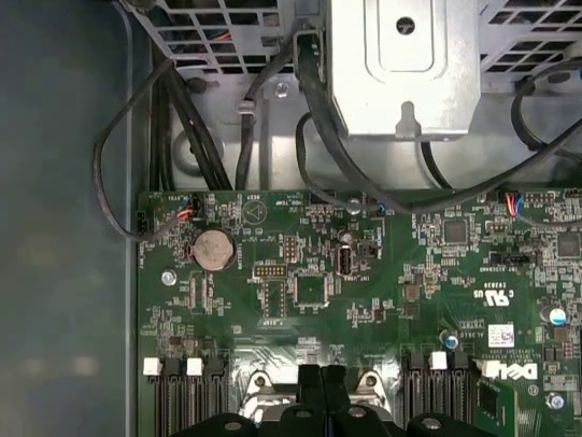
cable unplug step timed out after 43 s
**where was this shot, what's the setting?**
It's the inside of an opened metal computer or server chassis.

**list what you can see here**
A green circuit board, a coin cell, dark cables, memory slots, a silver metal box, a vented metal panel and a black gripper.

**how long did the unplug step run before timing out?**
43 s

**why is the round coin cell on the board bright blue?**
It isn't blue, the coin cell is a silvery metallic colour.

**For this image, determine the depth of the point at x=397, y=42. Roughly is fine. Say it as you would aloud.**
Fourteen centimetres

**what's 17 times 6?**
102

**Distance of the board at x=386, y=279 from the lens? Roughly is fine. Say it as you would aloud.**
Twenty-two centimetres

